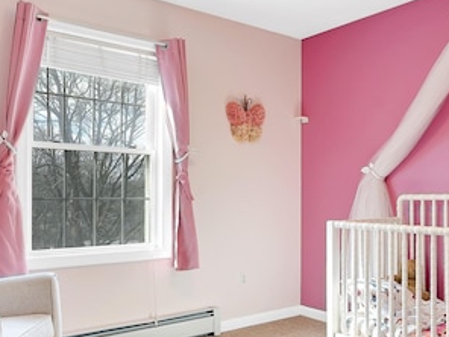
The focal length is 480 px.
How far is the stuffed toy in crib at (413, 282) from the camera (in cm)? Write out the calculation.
Opposite edges: (398, 271), (430, 299)
Real size: about 27.2 cm
Apparent size = sqrt((430 - 398)^2 + (299 - 271)^2) = 43 px
Distance from the camera = focal length * real size / apparent size = 480 * 27.2 / 43 = 303.6 cm
